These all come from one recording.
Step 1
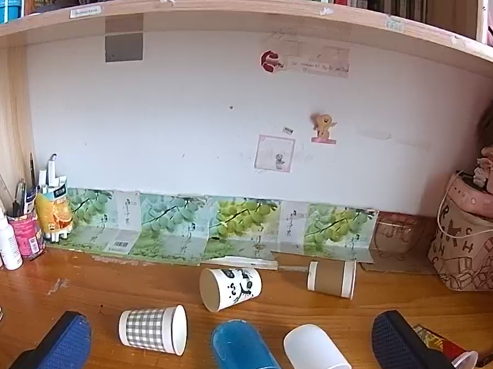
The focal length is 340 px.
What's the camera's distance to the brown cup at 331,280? 22.0 in
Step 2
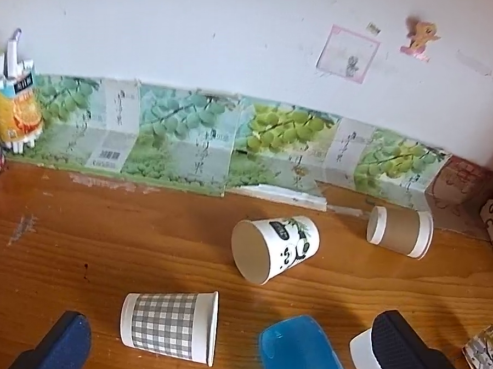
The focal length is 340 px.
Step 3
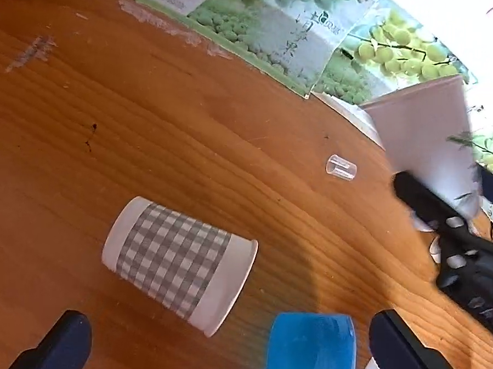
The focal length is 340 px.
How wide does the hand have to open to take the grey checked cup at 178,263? 2.3 in
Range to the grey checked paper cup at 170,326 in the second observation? 11.1 in
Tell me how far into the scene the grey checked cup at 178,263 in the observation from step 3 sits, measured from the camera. 7.6 in
